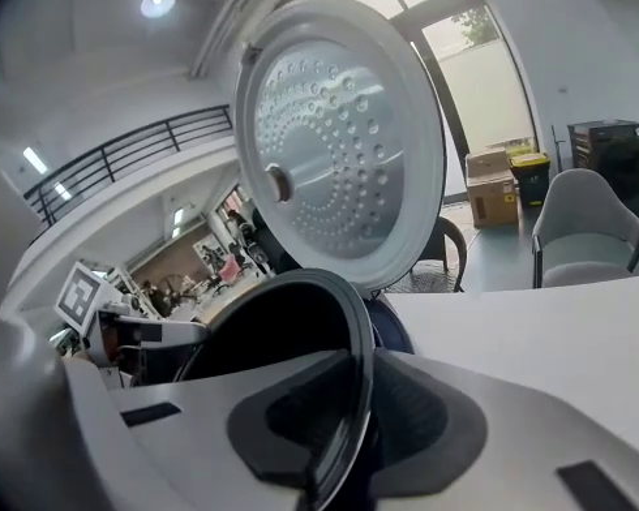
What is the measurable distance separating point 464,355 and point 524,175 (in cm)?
277.3

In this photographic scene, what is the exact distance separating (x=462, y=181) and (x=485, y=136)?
828 millimetres

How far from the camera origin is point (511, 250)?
55.59 inches

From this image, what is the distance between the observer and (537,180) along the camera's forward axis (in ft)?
4.638

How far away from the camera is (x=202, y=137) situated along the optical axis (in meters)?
4.123

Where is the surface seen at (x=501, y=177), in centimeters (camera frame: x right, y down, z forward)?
(201.8, -91.0, 157.8)

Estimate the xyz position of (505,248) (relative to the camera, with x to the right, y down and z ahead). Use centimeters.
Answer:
(188.6, -7.5, 149.0)

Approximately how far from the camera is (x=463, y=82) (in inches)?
70.30

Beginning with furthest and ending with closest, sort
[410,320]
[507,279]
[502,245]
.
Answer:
[502,245]
[507,279]
[410,320]

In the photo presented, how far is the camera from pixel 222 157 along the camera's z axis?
418.6 centimetres

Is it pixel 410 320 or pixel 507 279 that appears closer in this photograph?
pixel 410 320

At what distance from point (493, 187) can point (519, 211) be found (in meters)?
0.605

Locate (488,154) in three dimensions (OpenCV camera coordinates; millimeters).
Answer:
(2100, -1335, 1799)

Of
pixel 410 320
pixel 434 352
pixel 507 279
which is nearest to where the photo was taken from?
pixel 434 352

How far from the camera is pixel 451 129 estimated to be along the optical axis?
2.273m

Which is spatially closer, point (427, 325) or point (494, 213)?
point (427, 325)

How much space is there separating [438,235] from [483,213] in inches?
58.80

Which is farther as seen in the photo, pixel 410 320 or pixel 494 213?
pixel 494 213

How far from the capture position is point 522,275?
3.782 ft

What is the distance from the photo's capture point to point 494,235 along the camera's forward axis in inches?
67.74

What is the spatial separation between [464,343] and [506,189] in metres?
2.341

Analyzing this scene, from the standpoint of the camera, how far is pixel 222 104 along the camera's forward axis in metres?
4.266

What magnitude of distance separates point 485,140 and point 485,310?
127.12 inches
